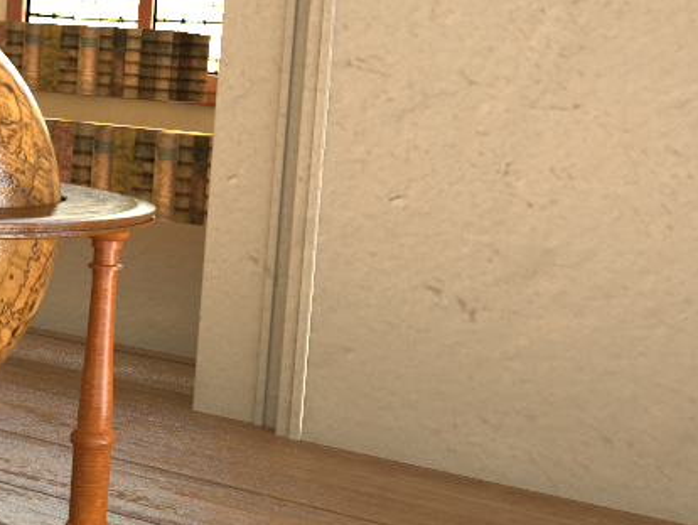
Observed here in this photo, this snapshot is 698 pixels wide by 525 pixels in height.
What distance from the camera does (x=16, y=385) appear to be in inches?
229

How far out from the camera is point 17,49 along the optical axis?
632 centimetres

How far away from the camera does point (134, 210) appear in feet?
9.08

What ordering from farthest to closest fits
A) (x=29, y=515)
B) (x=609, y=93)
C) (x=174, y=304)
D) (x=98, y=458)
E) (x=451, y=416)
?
(x=174, y=304) → (x=451, y=416) → (x=609, y=93) → (x=29, y=515) → (x=98, y=458)

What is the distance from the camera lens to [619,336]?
4.78 metres

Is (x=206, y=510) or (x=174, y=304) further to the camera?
(x=174, y=304)

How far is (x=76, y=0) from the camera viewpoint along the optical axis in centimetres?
694

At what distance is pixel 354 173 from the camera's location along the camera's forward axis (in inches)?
204

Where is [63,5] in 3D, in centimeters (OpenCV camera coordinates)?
(-135, -121, 698)

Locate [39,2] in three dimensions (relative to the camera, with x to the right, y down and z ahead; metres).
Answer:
(-1.48, -1.24, 7.04)

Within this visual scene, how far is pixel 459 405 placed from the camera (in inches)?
199

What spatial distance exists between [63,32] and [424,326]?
2176 mm

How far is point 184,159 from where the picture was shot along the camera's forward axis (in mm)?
5938

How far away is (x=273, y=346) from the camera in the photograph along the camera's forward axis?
5488 millimetres

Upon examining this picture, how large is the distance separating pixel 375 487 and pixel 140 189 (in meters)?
1.85

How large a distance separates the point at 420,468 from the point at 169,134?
1.77m

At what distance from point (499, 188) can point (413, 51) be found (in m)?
0.55

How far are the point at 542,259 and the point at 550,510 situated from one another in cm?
80

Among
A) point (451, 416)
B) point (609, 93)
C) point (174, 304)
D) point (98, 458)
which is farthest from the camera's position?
point (174, 304)

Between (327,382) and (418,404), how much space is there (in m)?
0.36

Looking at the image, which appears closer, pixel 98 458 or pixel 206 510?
pixel 98 458

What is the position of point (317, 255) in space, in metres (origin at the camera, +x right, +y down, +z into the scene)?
(-0.11, -0.02, 5.28)

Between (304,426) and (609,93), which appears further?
(304,426)
